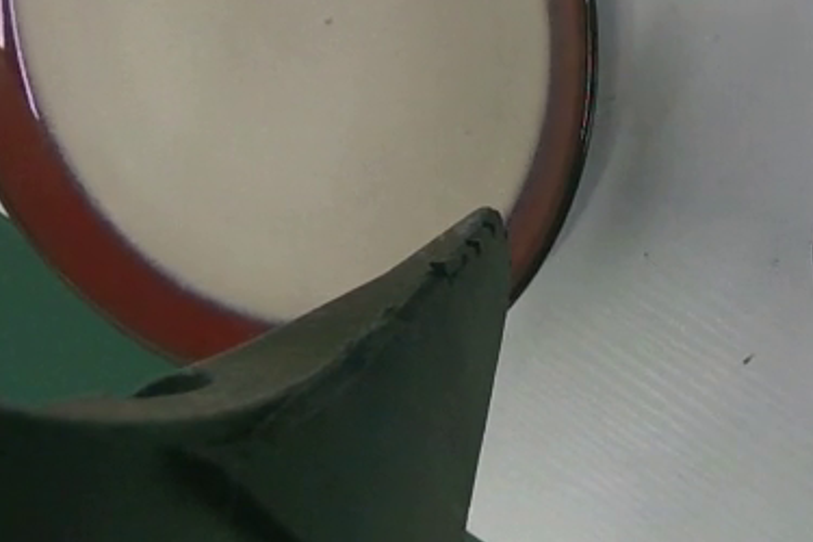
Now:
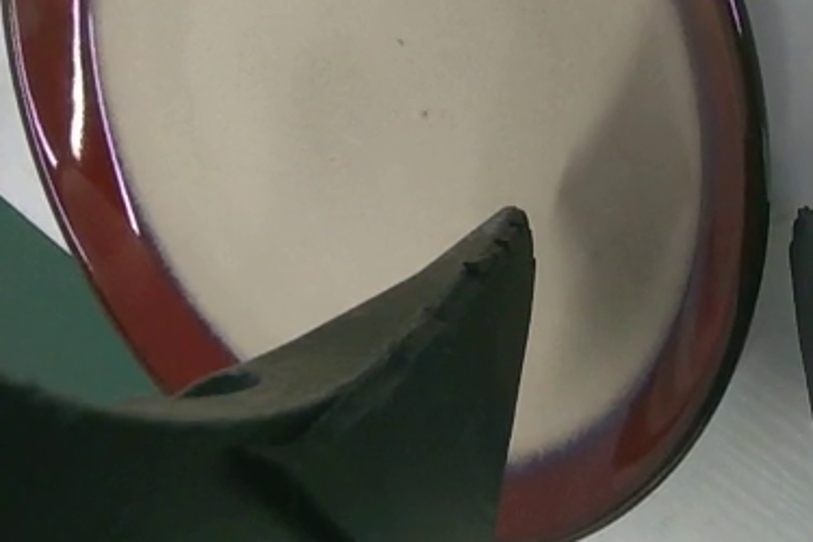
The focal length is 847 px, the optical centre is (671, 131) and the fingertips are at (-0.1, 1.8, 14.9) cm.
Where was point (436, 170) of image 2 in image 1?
[337, 70]
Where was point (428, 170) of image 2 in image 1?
[329, 70]
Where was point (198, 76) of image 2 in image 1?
out of view
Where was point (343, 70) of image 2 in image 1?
out of view
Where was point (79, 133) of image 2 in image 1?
out of view
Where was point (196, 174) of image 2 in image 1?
[106, 86]
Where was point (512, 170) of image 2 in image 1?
[401, 66]
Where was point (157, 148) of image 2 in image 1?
[67, 63]
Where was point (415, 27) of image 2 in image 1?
out of view
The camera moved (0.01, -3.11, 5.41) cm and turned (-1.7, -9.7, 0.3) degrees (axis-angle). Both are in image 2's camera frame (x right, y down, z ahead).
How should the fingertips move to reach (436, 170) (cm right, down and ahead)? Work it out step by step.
Same point in image 1: (337, 70)
Lens distortion: small
Corrected for the turn = (337, 70) rotated by (1.7, 9.7, -0.3) degrees = (493, 50)
Disparity in y = 50 − 170 = -120 px
Pixels from centre = 50 − 131 = -81 px
Depth = (focal length × move down − pixels from centre × move ahead) ÷ disparity = (847 × (-3.11) − (-81) × 5.41) ÷ (-120) = (-2634.17 − (-438.21)) ÷ (-120) = -2195.96 ÷ (-120) = 18.3 cm
Right of the camera = (x − centre x) × depth ÷ focal length = (436 − 671) × 18.3 ÷ 847 = -5.1 cm
Down from the camera = (y − centre y) × depth ÷ focal length = (170 − 131) × 18.3 ÷ 847 = 0.8 cm
Offset = (right, down, depth) − fingertips = (-5.1, 0.8, 18.3) − (-0.1, 1.8, 14.9) = (-5.0, -1.0, 3.4) cm
Between the fingers? no
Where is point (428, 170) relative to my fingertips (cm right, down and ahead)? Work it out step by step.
Same point in image 1: (329, 70)
Lens distortion: small
Corrected for the turn = (329, 70) rotated by (1.7, 9.7, -0.3) degrees = (486, 50)
Disparity in y = 50 − 170 = -120 px
Pixels from centre = 50 − 131 = -81 px
Depth = (focal length × move down − pixels from centre × move ahead) ÷ disparity = (847 × (-3.11) − (-81) × 5.41) ÷ (-120) = (-2634.17 − (-438.21)) ÷ (-120) = -2195.96 ÷ (-120) = 18.3 cm
Right of the camera = (x − centre x) × depth ÷ focal length = (428 − 671) × 18.3 ÷ 847 = -5.3 cm
Down from the camera = (y − centre y) × depth ÷ focal length = (170 − 131) × 18.3 ÷ 847 = 0.8 cm
Offset = (right, down, depth) − fingertips = (-5.3, 0.8, 18.3) − (-0.1, 1.8, 14.9) = (-5.2, -1.0, 3.4) cm
Between the fingers? no
